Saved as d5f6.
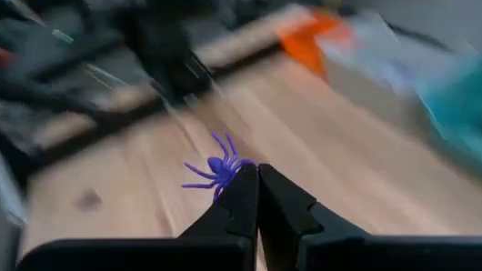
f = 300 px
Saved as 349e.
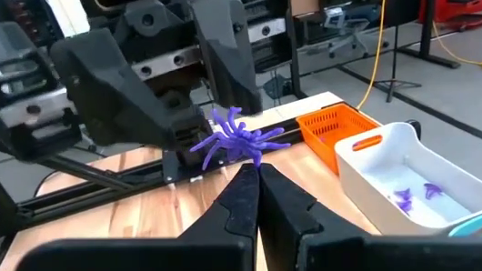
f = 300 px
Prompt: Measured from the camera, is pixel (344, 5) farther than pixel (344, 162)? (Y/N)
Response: Y.

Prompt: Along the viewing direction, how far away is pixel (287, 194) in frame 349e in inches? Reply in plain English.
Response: Its depth is about 3.1 inches.

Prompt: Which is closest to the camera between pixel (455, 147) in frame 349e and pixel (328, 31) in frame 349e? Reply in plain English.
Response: Looks like pixel (455, 147) in frame 349e.

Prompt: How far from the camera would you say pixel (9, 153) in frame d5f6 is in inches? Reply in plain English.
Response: 20.8 inches from the camera.

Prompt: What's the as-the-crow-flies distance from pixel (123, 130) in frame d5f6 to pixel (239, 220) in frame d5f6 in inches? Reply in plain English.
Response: Roughly 23.6 inches.

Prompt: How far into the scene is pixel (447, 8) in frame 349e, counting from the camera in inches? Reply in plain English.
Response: Depth: 134.5 inches.

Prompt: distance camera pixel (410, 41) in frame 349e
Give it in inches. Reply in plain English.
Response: 132.5 inches or so.

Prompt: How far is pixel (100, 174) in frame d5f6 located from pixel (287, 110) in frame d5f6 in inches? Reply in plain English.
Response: Roughly 14.2 inches.

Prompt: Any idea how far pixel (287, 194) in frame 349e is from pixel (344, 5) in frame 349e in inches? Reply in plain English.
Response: Roughly 93.3 inches.

